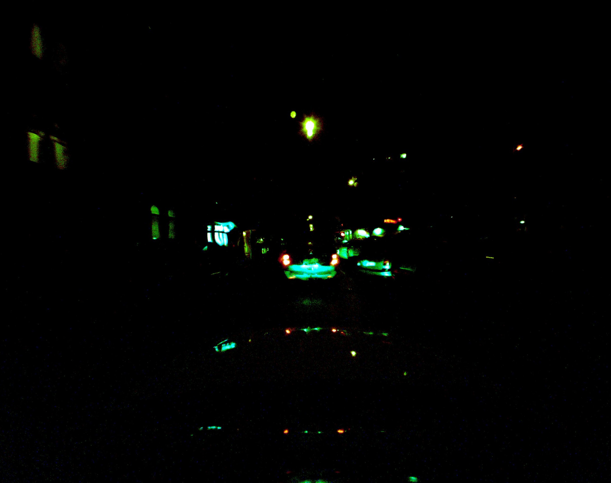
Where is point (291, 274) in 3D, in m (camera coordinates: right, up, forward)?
(-0.60, -1.12, 7.51)

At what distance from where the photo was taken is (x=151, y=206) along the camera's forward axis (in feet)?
37.9

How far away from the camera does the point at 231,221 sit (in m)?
23.1

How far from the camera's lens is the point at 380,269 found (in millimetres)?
7668

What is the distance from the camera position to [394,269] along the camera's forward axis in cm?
593

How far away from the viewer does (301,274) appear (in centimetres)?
748

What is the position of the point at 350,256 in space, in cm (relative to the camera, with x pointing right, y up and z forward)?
(250, -99, 1389)

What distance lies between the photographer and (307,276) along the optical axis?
7.49 m

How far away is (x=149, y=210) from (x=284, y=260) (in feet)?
27.5

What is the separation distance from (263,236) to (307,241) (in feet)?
151

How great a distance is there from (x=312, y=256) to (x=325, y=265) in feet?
1.72

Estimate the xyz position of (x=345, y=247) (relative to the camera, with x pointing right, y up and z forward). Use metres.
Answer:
(2.58, -0.50, 16.58)

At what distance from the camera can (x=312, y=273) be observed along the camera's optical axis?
7505mm

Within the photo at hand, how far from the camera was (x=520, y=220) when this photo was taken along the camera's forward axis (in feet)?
44.7

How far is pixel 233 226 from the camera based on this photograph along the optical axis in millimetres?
21125
